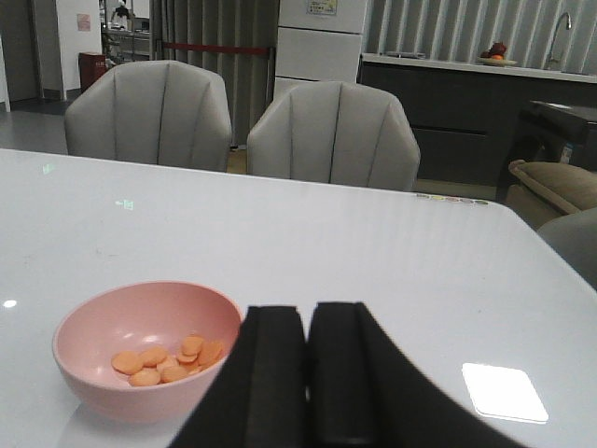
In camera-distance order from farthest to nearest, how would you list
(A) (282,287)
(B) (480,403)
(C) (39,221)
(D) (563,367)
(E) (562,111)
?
(E) (562,111) → (C) (39,221) → (A) (282,287) → (D) (563,367) → (B) (480,403)

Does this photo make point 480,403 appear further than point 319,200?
No

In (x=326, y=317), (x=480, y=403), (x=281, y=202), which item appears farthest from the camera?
(x=281, y=202)

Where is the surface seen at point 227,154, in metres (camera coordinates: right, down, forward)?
(-0.193, -0.166, 1.292)

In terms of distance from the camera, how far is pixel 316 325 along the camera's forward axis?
10.6cm

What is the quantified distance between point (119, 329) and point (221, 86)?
3.552 feet

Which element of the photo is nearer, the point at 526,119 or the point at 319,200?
the point at 319,200

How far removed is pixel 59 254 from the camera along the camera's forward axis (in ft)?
1.825

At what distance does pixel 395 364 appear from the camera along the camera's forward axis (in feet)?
0.286

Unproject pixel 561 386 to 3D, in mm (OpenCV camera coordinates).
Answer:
(236, 154, 412)

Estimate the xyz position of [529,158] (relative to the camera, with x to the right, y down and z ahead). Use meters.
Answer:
(0.944, -0.223, 1.871)

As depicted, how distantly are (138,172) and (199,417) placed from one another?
861mm

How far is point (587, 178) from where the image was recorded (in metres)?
1.356

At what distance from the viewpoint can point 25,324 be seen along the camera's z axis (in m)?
0.427

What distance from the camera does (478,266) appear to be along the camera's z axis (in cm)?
62.7

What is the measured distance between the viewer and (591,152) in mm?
1568

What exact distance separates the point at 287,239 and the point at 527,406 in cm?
35.9

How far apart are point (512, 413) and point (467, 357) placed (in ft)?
0.229

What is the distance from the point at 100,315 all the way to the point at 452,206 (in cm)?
66.0

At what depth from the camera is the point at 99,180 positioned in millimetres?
816

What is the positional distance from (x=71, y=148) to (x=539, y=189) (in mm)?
1405

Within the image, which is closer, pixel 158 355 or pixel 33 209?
pixel 158 355

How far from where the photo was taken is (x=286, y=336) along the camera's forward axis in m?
0.100
